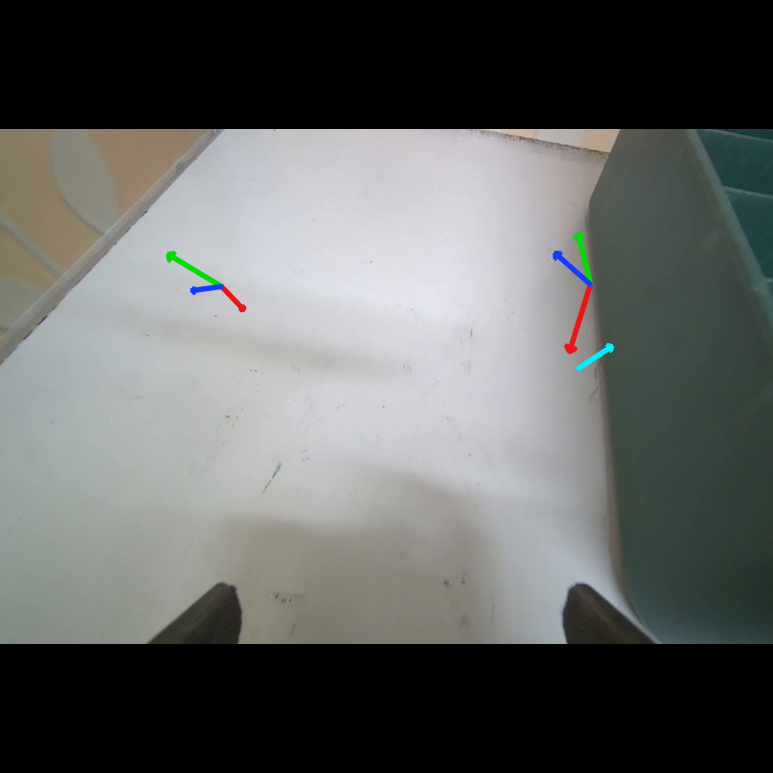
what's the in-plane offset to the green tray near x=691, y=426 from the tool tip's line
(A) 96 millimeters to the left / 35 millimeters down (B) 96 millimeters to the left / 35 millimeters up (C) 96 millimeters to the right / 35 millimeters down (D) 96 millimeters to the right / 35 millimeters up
D
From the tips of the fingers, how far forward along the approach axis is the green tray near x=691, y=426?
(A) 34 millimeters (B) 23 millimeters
A
